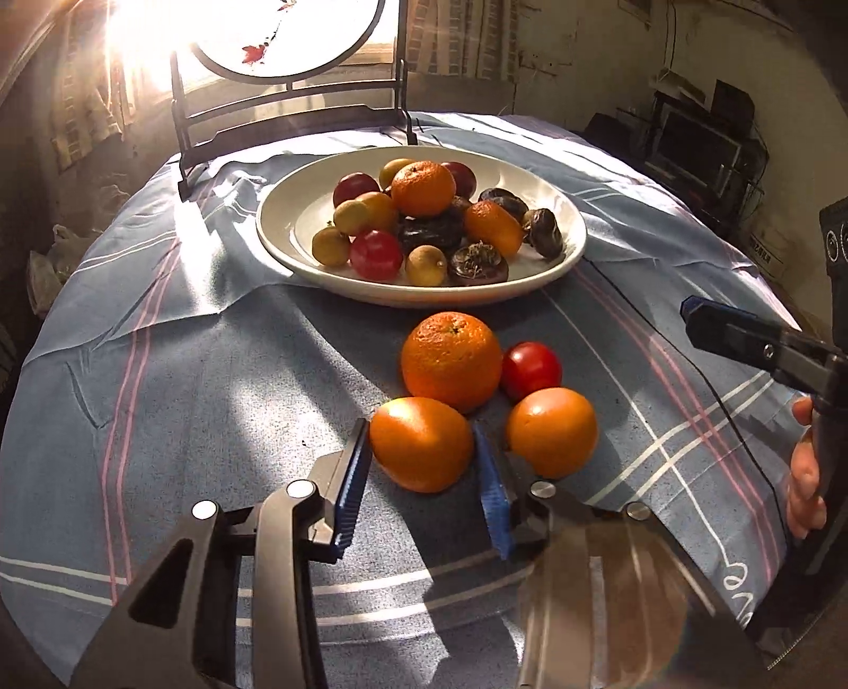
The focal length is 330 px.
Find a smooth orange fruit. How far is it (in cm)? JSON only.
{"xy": [422, 443], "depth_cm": 10.3}
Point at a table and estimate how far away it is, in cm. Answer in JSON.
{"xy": [212, 382], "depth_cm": 15.0}
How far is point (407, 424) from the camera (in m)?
0.107
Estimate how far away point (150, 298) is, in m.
0.189
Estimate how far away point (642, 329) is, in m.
0.193
